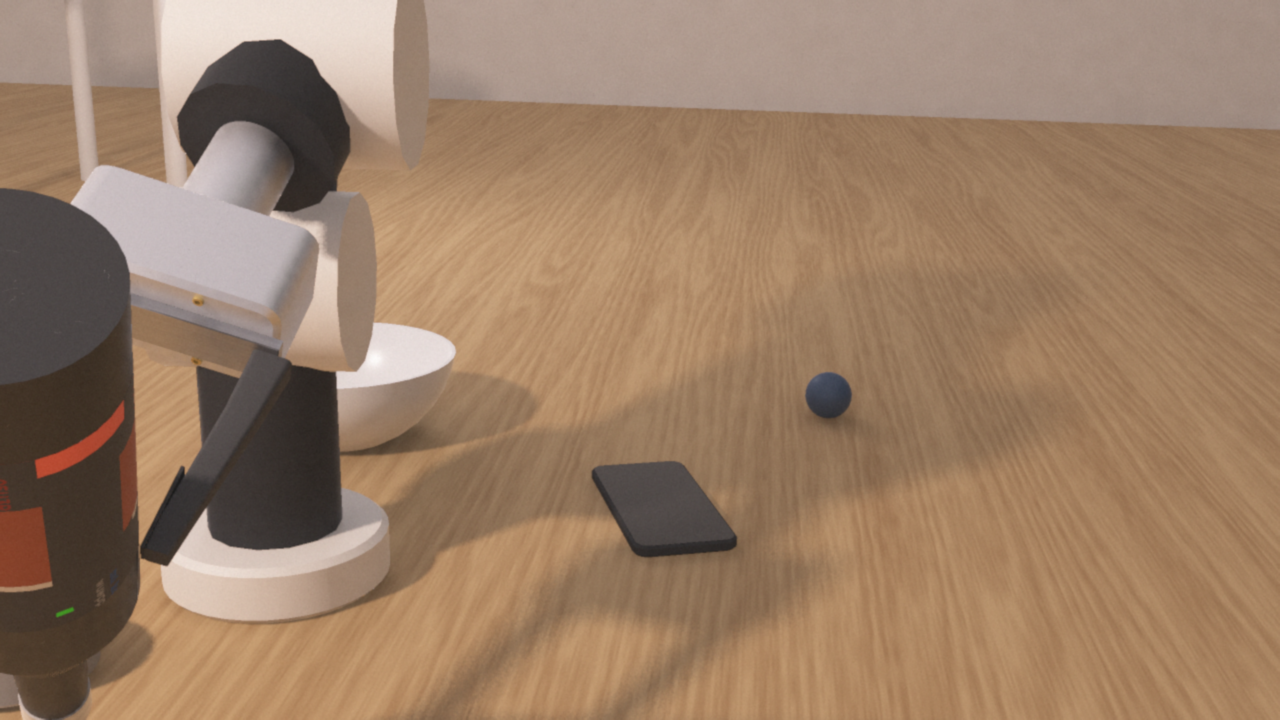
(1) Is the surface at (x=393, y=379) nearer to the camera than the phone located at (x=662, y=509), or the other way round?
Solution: phone located at (x=662, y=509)
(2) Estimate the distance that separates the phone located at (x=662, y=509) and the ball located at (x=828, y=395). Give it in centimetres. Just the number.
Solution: 25
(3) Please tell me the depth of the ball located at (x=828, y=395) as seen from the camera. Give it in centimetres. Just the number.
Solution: 113
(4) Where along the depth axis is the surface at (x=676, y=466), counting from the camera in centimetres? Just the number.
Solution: 101
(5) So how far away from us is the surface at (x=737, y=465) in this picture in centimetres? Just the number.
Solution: 104
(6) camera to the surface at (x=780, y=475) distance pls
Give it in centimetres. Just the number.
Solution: 102
